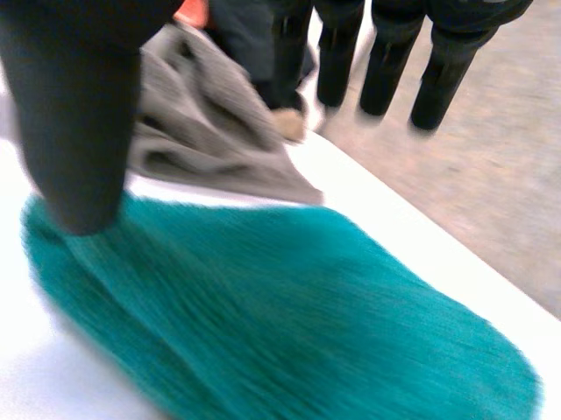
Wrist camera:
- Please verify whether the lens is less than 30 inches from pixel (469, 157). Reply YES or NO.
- YES.
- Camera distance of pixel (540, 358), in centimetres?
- 34 centimetres.
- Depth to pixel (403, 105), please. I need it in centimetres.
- 73 centimetres.
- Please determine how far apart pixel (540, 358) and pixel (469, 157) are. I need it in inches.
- 15 inches.
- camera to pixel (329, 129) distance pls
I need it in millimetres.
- 879 millimetres.
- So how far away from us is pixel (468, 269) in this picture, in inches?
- 20 inches.
